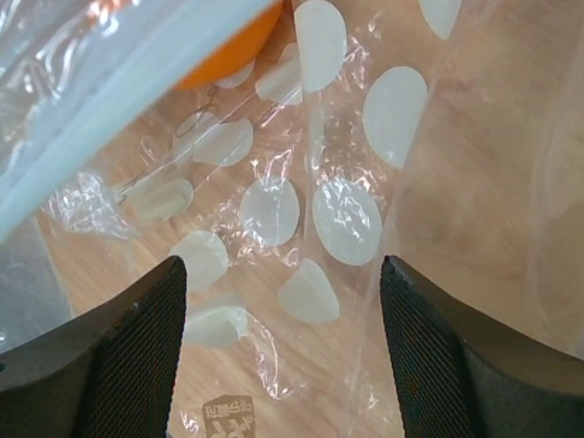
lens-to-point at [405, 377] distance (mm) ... 127
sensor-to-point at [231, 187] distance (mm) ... 240
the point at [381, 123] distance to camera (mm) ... 206
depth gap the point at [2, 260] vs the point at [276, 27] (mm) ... 94
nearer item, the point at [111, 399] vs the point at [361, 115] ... point at [111, 399]
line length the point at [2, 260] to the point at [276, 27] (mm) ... 215
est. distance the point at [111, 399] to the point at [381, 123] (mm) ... 147
